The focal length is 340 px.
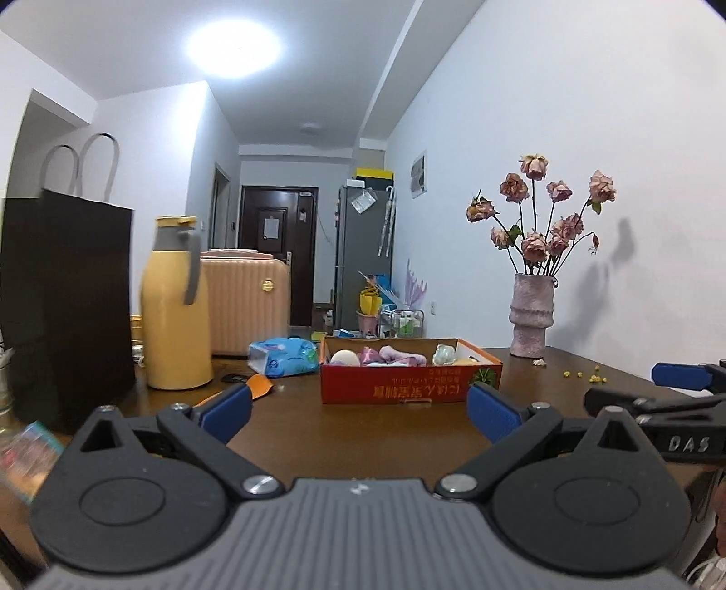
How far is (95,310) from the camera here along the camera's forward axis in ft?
1.353

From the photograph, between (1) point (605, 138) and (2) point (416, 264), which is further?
(2) point (416, 264)

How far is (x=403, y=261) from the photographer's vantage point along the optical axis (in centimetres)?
309.6

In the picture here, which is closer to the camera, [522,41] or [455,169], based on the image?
[522,41]

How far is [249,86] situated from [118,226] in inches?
124.61

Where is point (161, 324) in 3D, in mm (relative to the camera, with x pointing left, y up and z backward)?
(348, -37, -520)

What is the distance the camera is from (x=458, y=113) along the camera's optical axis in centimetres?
182.7

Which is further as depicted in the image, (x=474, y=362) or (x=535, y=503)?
(x=474, y=362)

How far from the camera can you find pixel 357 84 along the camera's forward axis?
2.828m

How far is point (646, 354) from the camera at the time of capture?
2.145 ft

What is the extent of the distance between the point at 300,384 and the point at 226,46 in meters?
2.822

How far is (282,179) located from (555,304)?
184.24 inches

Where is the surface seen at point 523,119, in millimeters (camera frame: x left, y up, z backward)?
(-697, 790, -1179)

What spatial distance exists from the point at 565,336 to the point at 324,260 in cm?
434.9

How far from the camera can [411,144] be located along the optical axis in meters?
2.817

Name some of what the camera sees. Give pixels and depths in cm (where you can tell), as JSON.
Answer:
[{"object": "blue tissue pack", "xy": [283, 357], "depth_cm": 68.2}, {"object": "yellow thermos", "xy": [174, 304], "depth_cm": 52.5}, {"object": "orange strap", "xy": [261, 386], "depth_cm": 59.3}, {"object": "black paper bag", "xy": [68, 308]}, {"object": "brown table", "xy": [363, 436], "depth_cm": 44.9}, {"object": "cream ball", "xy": [344, 357]}]

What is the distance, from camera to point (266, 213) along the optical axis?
4.942 m

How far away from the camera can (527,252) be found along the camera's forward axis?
2.467 ft
